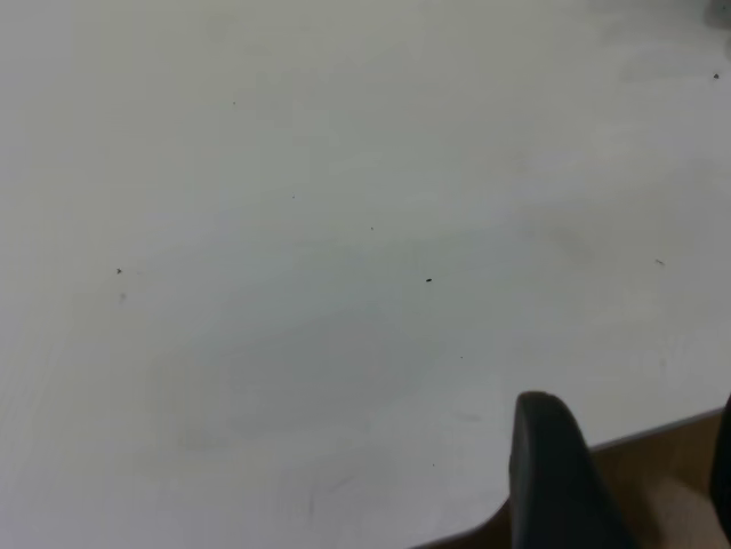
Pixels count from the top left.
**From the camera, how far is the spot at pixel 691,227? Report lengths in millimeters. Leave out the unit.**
488

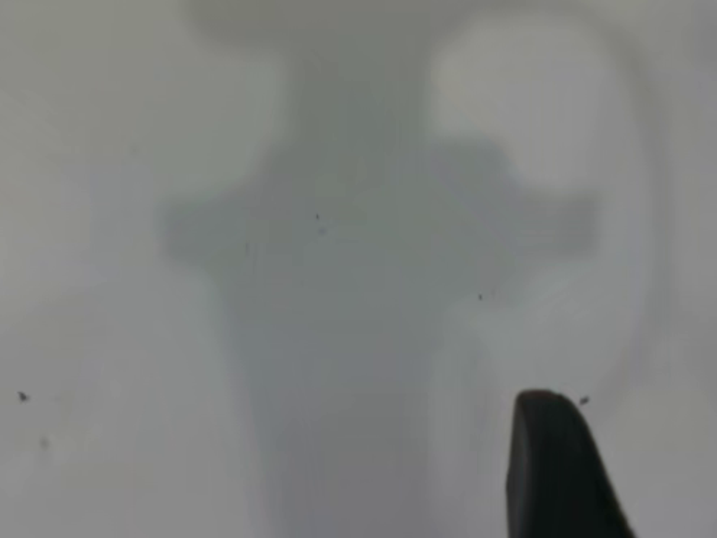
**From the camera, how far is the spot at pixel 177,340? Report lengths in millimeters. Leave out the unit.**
336

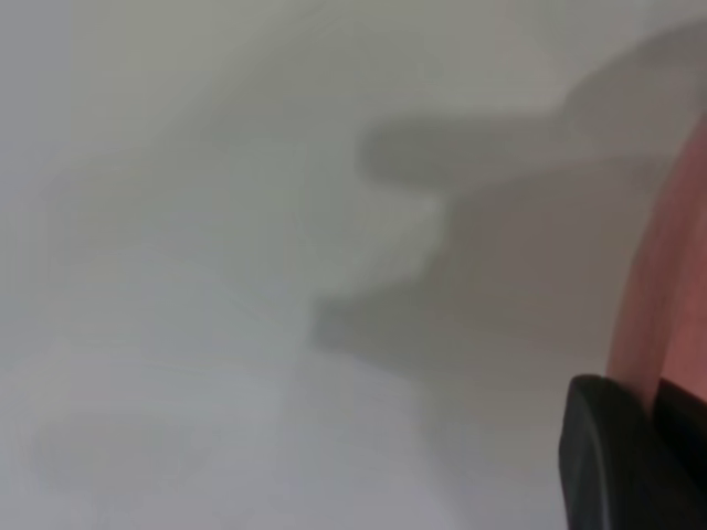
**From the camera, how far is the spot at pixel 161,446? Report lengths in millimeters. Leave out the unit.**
323

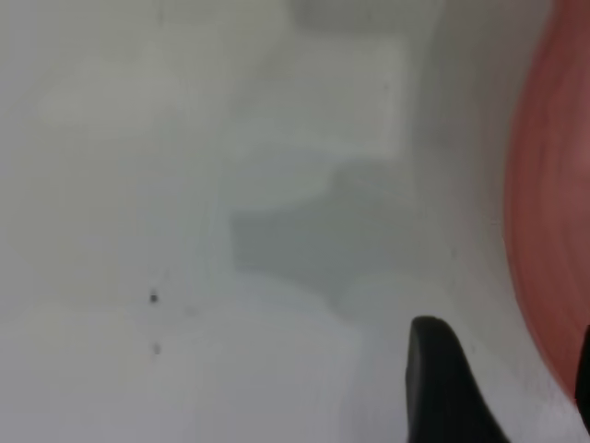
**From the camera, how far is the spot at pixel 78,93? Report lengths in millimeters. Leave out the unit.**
188

